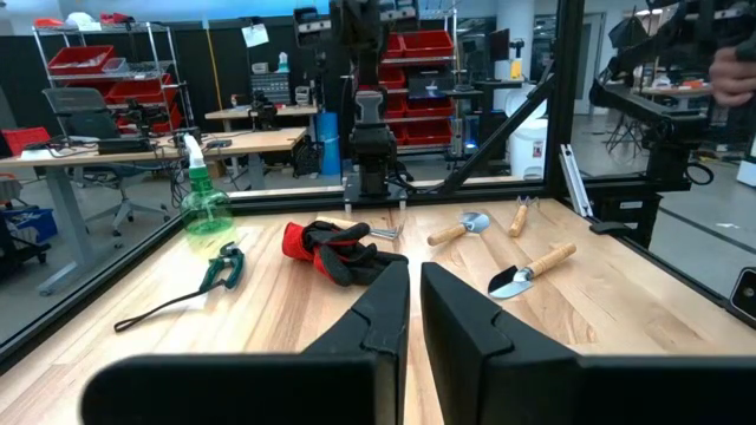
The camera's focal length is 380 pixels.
To blur out the pale wooden handle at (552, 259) for privacy, which half of the image should I blur, right or left?
A) left
B) right
B) right

Would shoving the trowel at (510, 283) leftward bring it closer to the middle of the picture?
A) yes
B) no
A) yes

